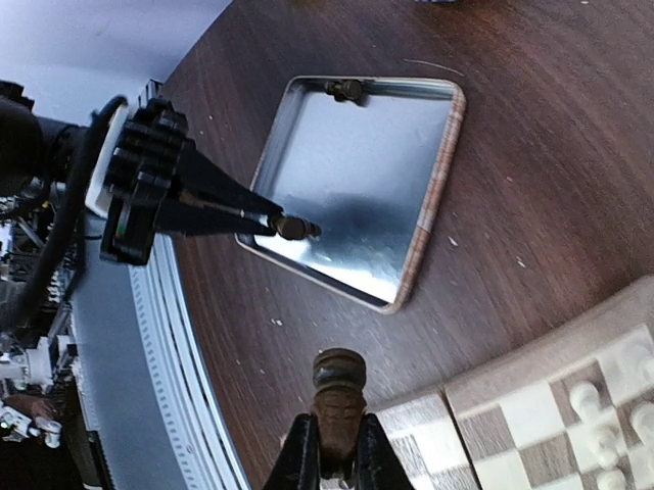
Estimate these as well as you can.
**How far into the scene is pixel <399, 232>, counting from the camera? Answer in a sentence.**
The camera's distance to pixel <399, 232> comes out to 9.4 inches.

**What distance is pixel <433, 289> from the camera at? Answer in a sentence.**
Looking through the camera, pixel <433, 289> is about 8.8 inches away.

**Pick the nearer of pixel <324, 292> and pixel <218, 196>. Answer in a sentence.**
Of pixel <324, 292> and pixel <218, 196>, the one in front from the camera's view is pixel <218, 196>.

